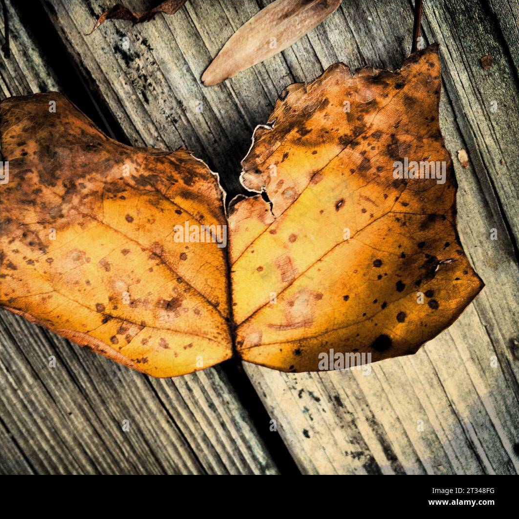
- the right half of leaf camera distance: 13.0 centimeters.
- the right half of leaf grasp width: 6.1 centimeters.
